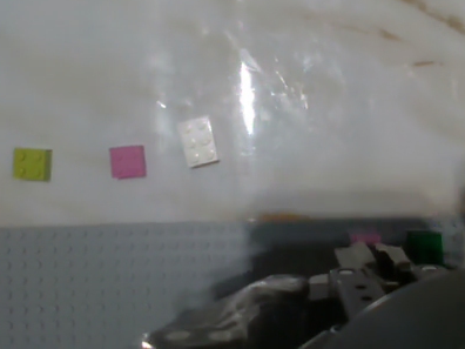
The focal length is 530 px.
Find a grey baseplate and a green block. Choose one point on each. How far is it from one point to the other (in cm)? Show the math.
Grey baseplate: at (35, 288), depth ≈ 28.1 cm
Green block: at (32, 160), depth ≈ 27.7 cm
Difference in the image plane ≈ 6.7 cm
Depth difference = 28.1 − 27.7 = 0.4 cm
Distance = √(difference in the image plane² + depth difference²) = √(6.7² + 0.4²) = 6.7 cm
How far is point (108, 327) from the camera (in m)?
0.281
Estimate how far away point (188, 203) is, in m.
0.285
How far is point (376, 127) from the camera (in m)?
0.290
